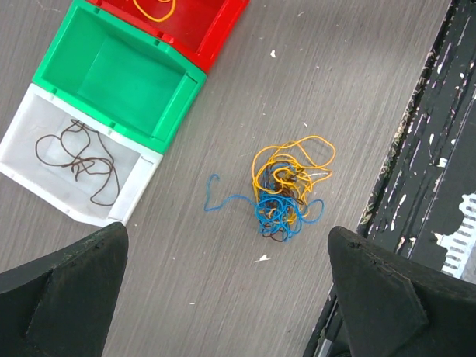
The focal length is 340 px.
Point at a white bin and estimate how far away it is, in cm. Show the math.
Location: (43, 116)
Edges: (9, 127), (139, 199)
Size in pixels = sqrt((139 - 9)^2 + (199 - 127)^2) = 149 px
Actual size: about 18.6 cm
Depth = focal length * actual size / size in pixels = 340 * 18.6 / 149 = 42.4 cm
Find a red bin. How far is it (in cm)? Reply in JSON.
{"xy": [196, 29], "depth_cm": 46.6}
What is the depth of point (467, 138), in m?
0.426
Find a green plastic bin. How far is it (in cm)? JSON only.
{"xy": [112, 70], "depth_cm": 48.3}
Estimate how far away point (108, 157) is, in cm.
48.6
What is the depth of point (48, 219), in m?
0.504
